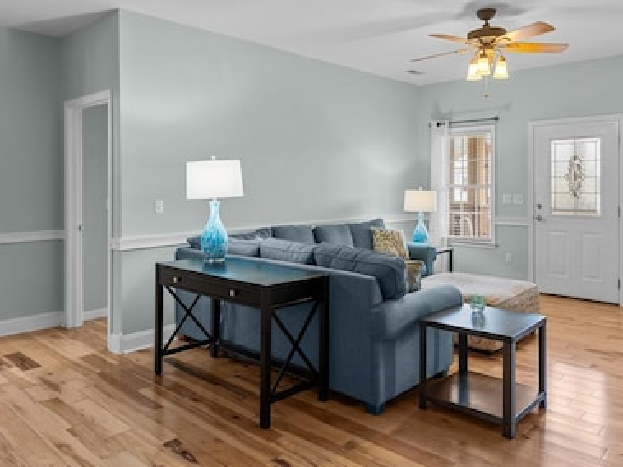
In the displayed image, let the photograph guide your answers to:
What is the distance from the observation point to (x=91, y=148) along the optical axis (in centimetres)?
521

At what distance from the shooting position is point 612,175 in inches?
231

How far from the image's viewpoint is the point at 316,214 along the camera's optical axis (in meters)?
6.06

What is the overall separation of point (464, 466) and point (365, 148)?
15.1 feet

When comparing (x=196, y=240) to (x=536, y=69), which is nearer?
(x=196, y=240)

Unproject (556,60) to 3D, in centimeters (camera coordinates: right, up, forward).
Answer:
(279, 198, 591)

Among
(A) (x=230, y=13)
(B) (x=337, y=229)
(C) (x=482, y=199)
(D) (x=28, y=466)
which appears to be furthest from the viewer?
(C) (x=482, y=199)

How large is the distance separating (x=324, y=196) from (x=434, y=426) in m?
3.50

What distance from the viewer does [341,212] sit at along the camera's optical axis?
6.40m

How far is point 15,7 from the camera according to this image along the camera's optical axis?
409 centimetres

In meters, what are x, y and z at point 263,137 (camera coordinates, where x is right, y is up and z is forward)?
(-0.48, 0.99, 5.40)

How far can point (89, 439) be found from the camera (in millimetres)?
2924

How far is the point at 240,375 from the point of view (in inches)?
151

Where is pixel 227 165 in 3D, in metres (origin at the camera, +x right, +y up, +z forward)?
(-0.60, 0.50, 3.83)

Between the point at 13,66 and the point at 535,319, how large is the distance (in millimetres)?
4690

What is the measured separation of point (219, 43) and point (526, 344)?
3788 mm

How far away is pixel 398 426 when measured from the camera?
119 inches

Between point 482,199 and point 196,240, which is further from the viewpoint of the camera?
point 482,199

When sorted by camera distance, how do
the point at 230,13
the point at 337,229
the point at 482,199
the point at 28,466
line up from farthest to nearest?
the point at 482,199 → the point at 337,229 → the point at 230,13 → the point at 28,466

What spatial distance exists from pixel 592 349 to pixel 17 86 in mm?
5396

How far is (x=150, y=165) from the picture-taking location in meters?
4.44

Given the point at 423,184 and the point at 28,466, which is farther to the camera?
the point at 423,184

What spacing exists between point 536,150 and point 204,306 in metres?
4.43
